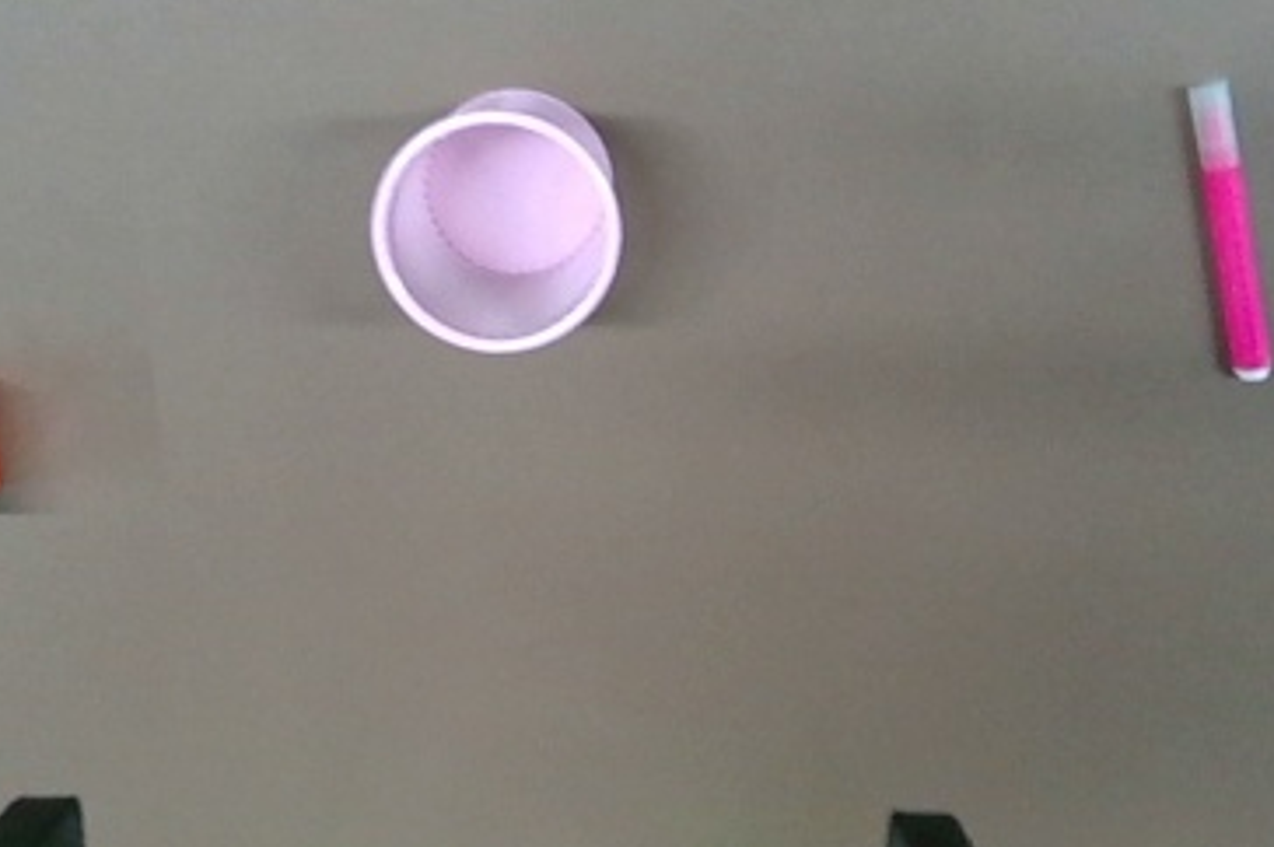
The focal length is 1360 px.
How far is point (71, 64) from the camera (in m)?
0.58
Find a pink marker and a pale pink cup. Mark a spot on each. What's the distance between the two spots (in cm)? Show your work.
Pink marker: pixel (1209, 103), depth ≈ 55.7 cm
Pale pink cup: pixel (495, 208), depth ≈ 58.1 cm
Difference across the image ≈ 29.8 cm
Depth difference = 58.1 − 55.7 = 2.4 cm
Total distance = √(difference across the image² + depth difference²) = √(29.8² + 2.4²) = 29.9 cm
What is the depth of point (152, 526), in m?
0.65
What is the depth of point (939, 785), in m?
0.67
